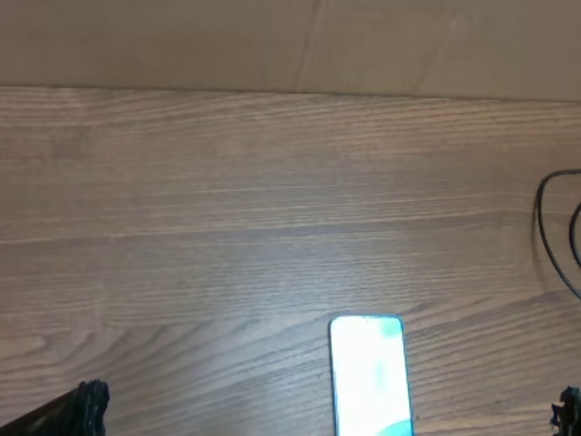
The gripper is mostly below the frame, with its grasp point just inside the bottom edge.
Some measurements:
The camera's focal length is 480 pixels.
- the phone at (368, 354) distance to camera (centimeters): 47.0
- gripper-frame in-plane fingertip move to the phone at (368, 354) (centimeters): 3.3 to the right, then 23.0 down
